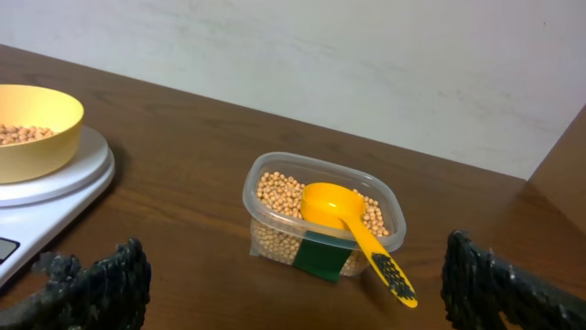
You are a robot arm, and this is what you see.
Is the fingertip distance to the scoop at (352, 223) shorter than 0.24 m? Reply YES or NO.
YES
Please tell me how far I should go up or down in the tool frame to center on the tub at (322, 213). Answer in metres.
down: 0.086 m
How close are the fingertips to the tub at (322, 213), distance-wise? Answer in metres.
0.185 m
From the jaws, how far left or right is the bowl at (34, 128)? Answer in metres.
left: 0.266 m
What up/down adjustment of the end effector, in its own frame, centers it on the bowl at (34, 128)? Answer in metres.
down: 0.023 m
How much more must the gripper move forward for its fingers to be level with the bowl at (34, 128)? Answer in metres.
0.218 m
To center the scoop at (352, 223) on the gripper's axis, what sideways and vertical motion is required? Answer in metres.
right: 0.054 m, down: 0.086 m
